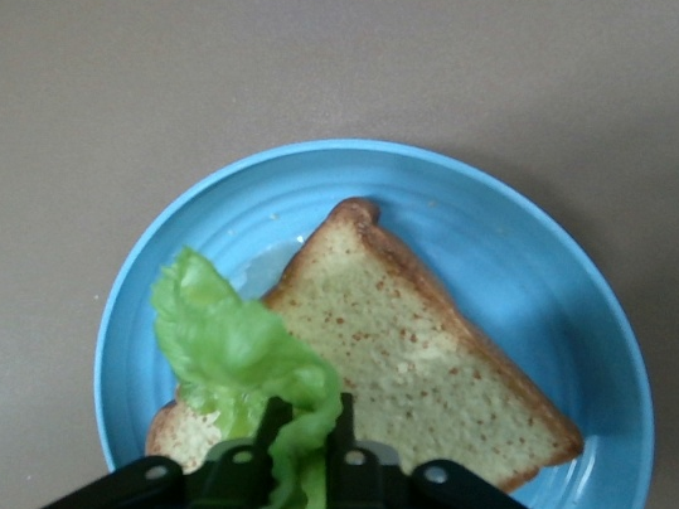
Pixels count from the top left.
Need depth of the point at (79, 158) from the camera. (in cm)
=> About 21.0 cm from the camera.
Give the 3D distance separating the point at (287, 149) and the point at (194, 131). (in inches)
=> About 2.2 in, straight-line.
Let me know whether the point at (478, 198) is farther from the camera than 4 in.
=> yes
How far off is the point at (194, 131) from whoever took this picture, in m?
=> Looks like 0.196 m.
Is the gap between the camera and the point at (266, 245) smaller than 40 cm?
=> yes
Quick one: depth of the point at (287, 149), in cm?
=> Approximately 16.0 cm.
